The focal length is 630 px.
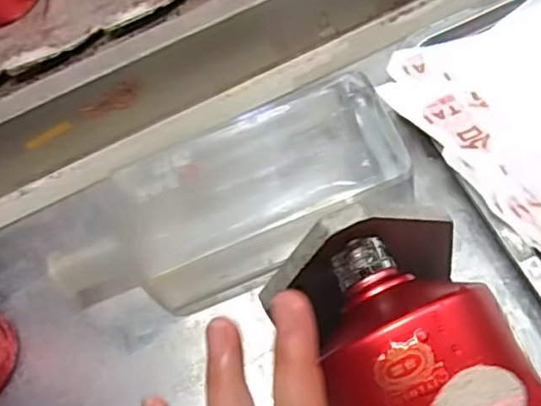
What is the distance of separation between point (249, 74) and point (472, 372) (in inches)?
14.45

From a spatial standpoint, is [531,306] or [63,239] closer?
[531,306]

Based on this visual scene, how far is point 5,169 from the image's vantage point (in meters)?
0.50

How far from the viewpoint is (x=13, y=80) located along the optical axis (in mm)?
489

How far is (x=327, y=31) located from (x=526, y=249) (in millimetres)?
250

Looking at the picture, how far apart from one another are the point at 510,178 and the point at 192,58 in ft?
0.80

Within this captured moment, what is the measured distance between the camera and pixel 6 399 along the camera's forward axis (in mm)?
400

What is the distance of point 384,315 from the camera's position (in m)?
0.26

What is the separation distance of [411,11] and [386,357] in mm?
379

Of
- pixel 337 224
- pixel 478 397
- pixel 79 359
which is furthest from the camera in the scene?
pixel 79 359

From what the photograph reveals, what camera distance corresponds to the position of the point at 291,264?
0.922 ft

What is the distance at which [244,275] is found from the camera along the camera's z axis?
1.253ft

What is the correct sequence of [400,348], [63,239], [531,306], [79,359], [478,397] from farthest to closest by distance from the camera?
[63,239]
[79,359]
[531,306]
[400,348]
[478,397]

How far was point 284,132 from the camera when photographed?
398 mm

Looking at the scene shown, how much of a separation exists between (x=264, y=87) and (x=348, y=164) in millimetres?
166

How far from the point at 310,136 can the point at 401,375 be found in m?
0.20

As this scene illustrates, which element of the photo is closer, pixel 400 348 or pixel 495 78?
pixel 400 348

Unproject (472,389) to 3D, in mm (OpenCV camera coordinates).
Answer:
(66, 61, 198)

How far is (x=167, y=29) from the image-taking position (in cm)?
47.1

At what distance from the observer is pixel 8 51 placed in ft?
1.68

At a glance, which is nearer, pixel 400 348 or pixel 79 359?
pixel 400 348

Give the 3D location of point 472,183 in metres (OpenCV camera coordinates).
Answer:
(0.121, -0.011, 0.375)

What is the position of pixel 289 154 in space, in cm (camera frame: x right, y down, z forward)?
(1.2, -2.8, 39.0)
